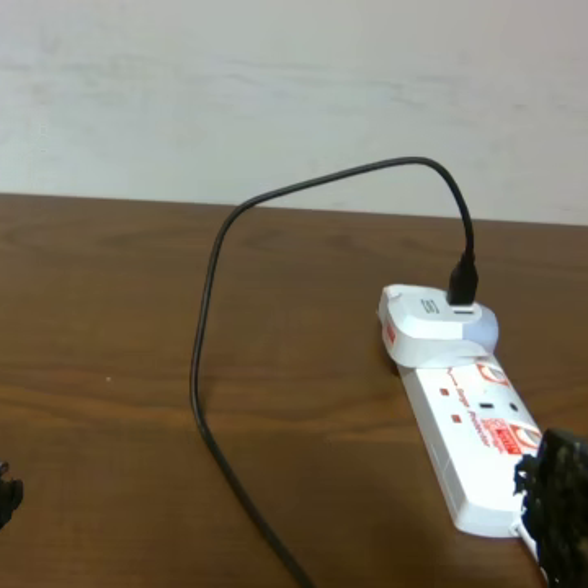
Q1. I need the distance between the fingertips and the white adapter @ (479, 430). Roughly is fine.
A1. ~0.24 metres.

